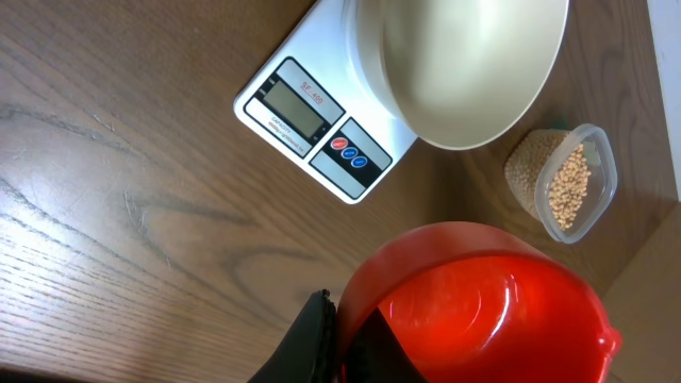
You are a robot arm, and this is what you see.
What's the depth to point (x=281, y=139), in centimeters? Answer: It's about 28.5 cm away.
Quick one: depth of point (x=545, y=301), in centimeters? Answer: About 9.7 cm.
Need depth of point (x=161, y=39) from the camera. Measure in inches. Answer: Somewhere near 9.3 in.
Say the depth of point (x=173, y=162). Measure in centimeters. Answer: 26.8 cm, roughly.
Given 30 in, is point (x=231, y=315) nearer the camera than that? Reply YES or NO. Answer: YES
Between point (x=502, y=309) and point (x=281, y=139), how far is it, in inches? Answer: approx 8.7 in
